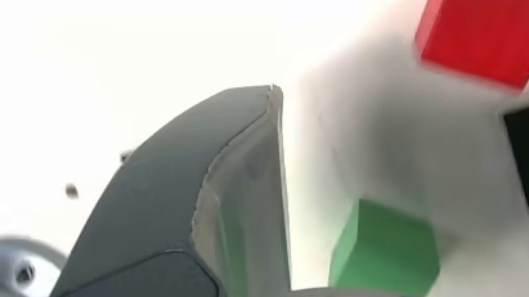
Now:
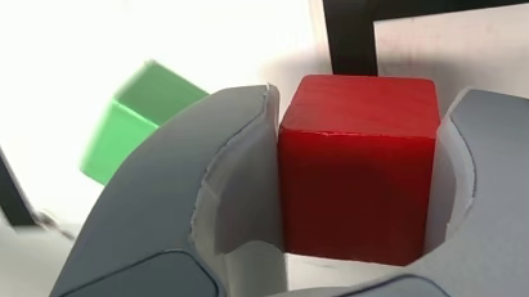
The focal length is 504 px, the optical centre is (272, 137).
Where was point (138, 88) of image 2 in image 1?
[366, 222]
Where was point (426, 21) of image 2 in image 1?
out of view
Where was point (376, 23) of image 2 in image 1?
out of view
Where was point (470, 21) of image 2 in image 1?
out of view
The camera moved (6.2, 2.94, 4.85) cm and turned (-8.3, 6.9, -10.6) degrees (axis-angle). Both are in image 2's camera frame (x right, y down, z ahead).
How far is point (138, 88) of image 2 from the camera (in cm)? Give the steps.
In image 1: (366, 222)
Lens distortion: small
Without the rotation = (366, 222) rotated by (8.3, -6.9, 10.6) degrees = (294, 158)
Shift in x = 294 - 138 = 156 px
Pixels from centre = 294 - 272 = 22 px
Depth = (focal length · move right - pixels from centre · move ahead) / shift = (504 · 6.2 - 22 · 4.85) / 156 = (3124.8 - 106.7) / 156 = 3018.1 / 156 = 19.3 cm
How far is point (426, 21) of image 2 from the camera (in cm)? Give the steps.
In image 1: out of view, so can't triangulate
Depth ≈ 18.8 cm
